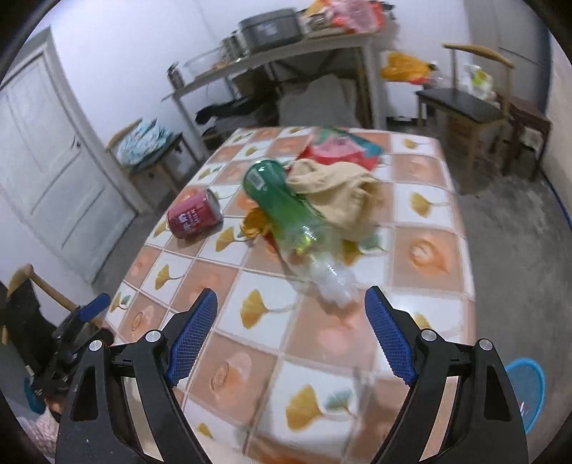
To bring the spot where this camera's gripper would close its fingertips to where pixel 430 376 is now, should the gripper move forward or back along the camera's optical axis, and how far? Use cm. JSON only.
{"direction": "back", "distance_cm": 8.1}

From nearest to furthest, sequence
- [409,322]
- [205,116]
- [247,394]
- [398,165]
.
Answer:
[409,322] → [247,394] → [398,165] → [205,116]

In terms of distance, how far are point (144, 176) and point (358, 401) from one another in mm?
1794

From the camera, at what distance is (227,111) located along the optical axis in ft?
3.78

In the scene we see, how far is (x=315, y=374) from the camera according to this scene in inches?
7.28

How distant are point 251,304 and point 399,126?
157.4cm

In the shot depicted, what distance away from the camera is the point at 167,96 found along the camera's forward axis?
3.166 ft

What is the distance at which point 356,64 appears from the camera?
3.861ft

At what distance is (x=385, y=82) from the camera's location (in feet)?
3.89

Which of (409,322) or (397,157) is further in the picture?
(397,157)

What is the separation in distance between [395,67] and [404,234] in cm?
176.6

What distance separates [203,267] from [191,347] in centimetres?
26.4

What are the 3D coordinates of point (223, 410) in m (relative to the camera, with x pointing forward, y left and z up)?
(0.175, 0.075, -0.194)

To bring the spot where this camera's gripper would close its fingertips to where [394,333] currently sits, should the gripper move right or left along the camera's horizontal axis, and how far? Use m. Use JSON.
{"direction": "right", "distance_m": 0.040}

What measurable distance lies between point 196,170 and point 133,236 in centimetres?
79.4

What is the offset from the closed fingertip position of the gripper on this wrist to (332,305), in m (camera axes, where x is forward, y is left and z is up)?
(0.101, -0.043, -0.041)

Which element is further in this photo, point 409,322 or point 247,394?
point 247,394

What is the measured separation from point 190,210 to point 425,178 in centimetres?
38.9

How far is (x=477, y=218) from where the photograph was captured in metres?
0.70

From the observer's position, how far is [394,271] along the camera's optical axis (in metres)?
0.23

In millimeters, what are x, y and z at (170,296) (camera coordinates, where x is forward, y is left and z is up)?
(300, 192, -97)

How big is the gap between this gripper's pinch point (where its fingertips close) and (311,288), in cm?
12.7

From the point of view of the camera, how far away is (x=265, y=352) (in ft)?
0.70

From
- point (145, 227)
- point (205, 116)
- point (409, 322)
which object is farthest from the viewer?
point (145, 227)

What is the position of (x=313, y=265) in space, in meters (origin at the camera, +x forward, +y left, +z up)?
(0.210, -0.021, -0.030)

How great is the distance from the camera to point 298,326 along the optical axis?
0.23 meters

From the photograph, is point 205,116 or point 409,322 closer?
point 409,322
